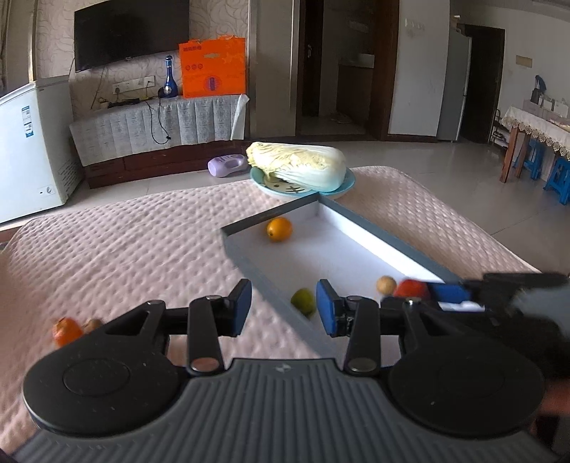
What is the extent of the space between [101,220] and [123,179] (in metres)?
1.424

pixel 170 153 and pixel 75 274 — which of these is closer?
pixel 75 274

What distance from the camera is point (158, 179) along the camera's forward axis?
1626 millimetres

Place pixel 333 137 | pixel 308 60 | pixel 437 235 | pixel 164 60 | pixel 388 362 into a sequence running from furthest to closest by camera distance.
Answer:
1. pixel 308 60
2. pixel 333 137
3. pixel 164 60
4. pixel 437 235
5. pixel 388 362

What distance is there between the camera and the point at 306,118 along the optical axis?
10.197 feet

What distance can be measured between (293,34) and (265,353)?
7.193ft

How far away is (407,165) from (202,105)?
1.707 metres

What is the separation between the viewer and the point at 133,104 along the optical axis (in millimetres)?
1487

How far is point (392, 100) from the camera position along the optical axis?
229.7cm

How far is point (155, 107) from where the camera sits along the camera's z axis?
1.394 metres

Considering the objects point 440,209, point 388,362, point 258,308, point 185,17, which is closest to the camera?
point 388,362

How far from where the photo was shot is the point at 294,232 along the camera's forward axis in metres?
0.395

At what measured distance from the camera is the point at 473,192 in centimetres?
176.5

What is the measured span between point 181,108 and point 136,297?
149.4cm

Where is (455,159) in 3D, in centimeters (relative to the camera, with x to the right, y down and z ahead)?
(186.3, -70.0, 240.1)

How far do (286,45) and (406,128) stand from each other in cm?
156.5

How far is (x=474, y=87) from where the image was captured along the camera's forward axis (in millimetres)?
2613

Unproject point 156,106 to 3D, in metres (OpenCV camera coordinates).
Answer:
(-0.790, -0.724, 1.395)

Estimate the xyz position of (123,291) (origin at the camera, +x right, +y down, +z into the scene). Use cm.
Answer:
(-20.4, 8.7, 28.5)

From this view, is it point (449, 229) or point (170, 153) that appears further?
point (170, 153)

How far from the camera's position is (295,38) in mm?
1738

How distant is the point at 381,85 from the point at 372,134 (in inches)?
22.37

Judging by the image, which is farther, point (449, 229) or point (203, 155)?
point (203, 155)
